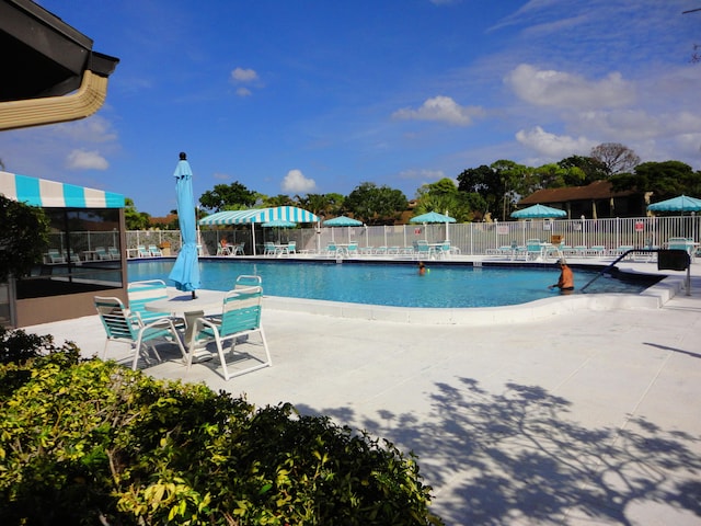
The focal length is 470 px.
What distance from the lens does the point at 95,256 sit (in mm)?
13578

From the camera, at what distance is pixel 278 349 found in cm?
581

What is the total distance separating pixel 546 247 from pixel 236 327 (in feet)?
55.7

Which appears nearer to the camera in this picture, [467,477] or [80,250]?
[467,477]

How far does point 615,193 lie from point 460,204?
525 inches

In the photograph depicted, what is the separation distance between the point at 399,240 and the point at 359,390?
73.4ft

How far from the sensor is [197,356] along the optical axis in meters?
5.37

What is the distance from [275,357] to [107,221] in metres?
6.76

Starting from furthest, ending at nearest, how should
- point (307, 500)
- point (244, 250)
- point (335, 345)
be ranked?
point (244, 250), point (335, 345), point (307, 500)

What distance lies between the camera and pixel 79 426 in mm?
2186

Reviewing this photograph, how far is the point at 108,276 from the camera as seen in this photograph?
31.7 ft

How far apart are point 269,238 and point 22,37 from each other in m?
28.8

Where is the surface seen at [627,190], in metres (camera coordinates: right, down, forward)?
(22.94, -6.04, 39.16)

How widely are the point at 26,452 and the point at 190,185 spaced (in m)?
6.05

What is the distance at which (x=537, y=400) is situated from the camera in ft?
12.7

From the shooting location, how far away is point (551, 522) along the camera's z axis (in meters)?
2.34

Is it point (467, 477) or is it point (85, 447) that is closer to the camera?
point (85, 447)

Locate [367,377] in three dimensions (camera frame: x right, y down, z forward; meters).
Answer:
(0.16, 1.11, 4.56)

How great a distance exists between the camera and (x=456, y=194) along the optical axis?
51.7 metres

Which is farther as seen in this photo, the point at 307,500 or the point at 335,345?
the point at 335,345

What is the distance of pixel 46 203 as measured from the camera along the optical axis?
27.1ft

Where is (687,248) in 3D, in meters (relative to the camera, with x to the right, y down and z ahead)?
(11.66, -0.51, 16.34)

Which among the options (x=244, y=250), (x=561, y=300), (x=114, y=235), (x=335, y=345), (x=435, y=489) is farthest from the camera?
(x=244, y=250)
